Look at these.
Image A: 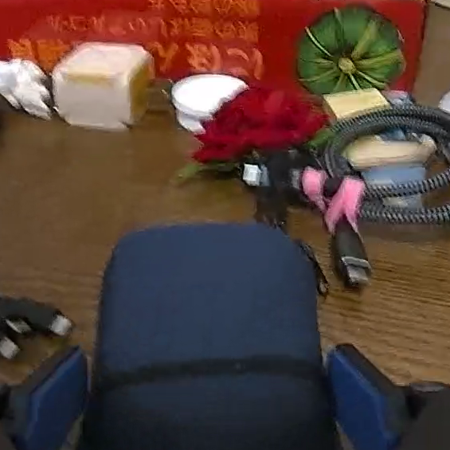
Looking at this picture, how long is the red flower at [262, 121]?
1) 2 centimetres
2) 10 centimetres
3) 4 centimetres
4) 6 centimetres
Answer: 4) 6 centimetres
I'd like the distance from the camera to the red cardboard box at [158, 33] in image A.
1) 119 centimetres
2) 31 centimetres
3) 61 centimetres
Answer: 2) 31 centimetres
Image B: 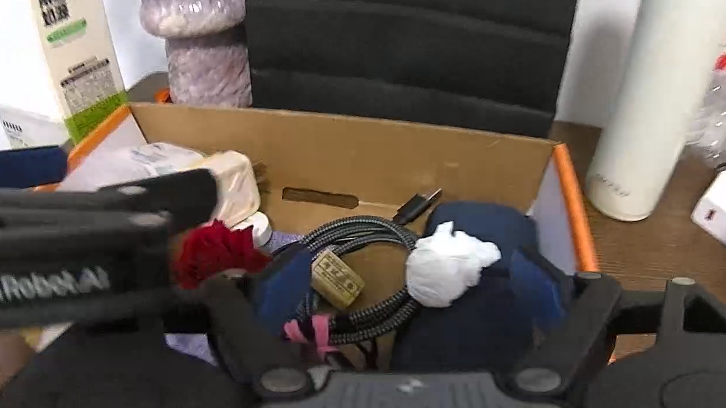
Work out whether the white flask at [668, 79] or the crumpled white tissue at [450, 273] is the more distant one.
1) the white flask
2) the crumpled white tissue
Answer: 1) the white flask
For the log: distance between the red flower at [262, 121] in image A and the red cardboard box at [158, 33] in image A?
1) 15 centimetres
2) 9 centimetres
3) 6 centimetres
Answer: 2) 9 centimetres
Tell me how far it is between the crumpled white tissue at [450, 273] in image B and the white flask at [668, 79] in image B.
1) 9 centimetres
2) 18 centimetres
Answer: 2) 18 centimetres
